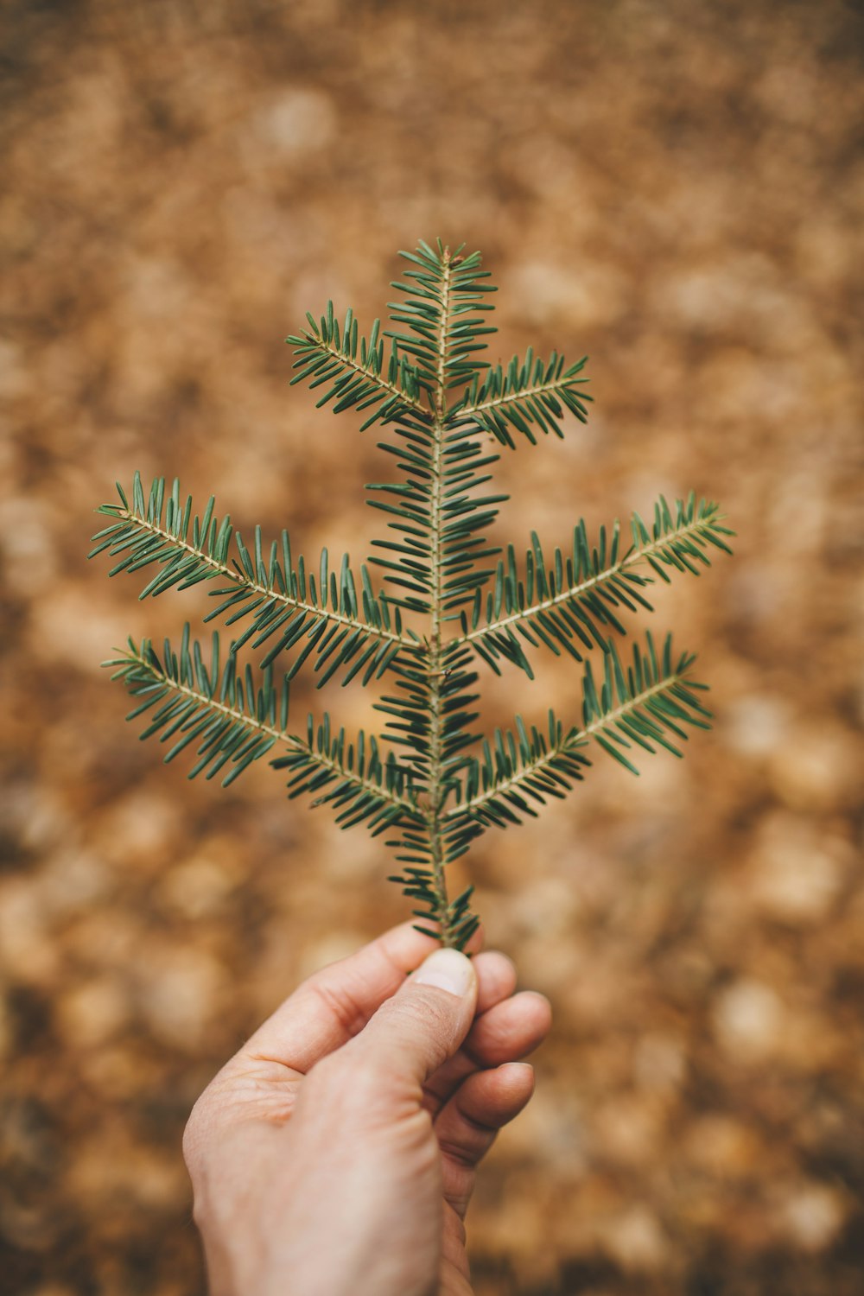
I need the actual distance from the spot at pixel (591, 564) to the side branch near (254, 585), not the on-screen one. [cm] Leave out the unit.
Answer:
9.7
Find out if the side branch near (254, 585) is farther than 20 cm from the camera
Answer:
yes
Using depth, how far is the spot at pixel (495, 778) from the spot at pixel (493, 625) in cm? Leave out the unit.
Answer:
4.9
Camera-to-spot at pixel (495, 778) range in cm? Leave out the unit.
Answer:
29.6
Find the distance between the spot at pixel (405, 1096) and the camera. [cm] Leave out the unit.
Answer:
30.2
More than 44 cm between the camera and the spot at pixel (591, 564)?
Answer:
no
